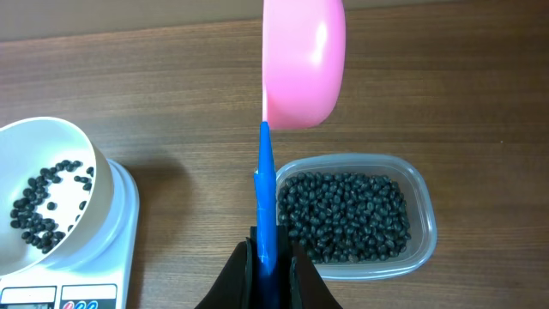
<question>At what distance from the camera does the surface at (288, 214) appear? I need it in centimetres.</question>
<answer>29.4 centimetres</answer>
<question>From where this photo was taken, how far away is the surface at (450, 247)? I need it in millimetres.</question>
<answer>319 millimetres</answer>
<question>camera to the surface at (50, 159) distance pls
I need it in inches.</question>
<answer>13.8 inches</answer>
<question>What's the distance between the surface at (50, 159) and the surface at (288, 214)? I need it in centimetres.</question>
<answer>31.1 centimetres</answer>
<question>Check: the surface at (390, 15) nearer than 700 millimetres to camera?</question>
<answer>yes</answer>
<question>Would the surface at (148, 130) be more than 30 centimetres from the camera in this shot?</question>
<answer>yes</answer>
